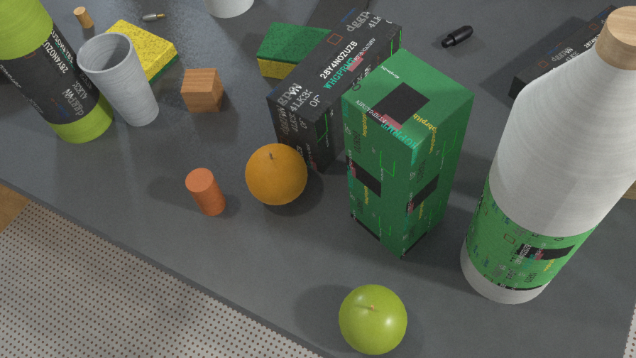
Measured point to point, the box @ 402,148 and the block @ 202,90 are 13.5 inches apart.
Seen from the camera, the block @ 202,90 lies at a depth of 24.8 inches.
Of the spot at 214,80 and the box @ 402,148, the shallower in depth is the box @ 402,148.
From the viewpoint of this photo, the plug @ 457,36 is 26.3 inches away.
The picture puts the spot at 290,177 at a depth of 21.0 inches.
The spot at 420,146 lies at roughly 14.4 inches from the camera.
